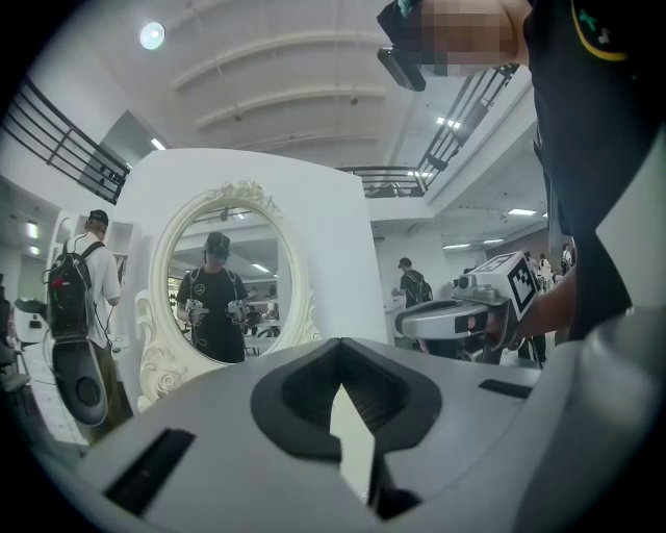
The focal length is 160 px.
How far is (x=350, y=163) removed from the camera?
3852 mm

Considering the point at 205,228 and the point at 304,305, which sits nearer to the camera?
the point at 205,228

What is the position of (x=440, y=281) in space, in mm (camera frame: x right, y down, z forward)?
(2758, 448, 3644)

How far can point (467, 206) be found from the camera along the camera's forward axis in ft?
9.245

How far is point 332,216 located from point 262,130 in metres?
4.367

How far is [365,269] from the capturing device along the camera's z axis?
101.6 cm

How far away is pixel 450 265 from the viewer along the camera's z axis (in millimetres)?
3744

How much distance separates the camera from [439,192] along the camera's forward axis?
2733 millimetres

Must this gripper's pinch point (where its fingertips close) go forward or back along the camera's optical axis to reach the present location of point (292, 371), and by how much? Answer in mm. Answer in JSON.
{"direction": "back", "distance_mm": 48}

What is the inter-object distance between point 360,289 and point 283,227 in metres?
0.598

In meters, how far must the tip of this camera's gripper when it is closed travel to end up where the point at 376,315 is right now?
0.926

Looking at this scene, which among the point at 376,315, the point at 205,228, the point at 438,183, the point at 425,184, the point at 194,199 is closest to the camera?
the point at 194,199

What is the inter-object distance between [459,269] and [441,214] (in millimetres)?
1828

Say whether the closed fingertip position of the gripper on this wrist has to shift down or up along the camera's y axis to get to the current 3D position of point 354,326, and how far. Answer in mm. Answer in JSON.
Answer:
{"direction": "down", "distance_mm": 325}

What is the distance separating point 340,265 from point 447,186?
312.1cm

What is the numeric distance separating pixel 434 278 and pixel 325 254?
3775 mm

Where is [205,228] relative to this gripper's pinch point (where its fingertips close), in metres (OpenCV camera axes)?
(-0.457, -0.179, 0.340)

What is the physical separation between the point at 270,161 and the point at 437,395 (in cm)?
154.9

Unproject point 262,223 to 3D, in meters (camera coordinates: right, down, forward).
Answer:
(-0.303, -0.173, 0.617)

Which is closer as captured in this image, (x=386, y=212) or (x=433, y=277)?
(x=386, y=212)

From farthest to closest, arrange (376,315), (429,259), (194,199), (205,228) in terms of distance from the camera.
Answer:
(429,259) > (376,315) > (205,228) > (194,199)

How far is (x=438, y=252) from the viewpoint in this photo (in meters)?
3.809

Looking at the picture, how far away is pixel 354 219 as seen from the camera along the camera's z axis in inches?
42.83

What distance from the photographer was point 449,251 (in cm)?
384.1

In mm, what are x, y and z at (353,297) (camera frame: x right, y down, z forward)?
(115, 204, 961)

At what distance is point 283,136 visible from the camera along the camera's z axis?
139.86 inches
